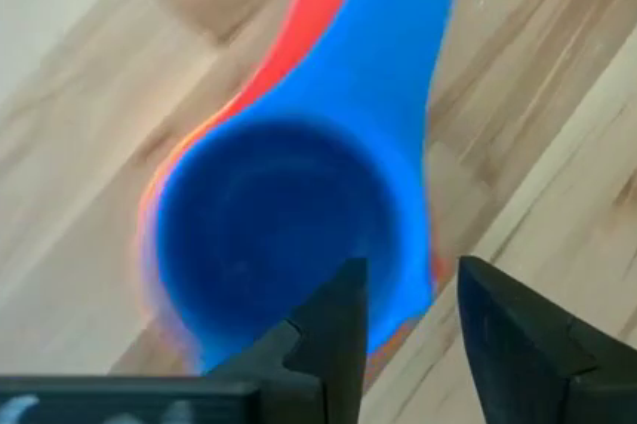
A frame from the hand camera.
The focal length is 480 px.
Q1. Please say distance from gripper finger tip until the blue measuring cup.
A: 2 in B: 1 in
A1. A

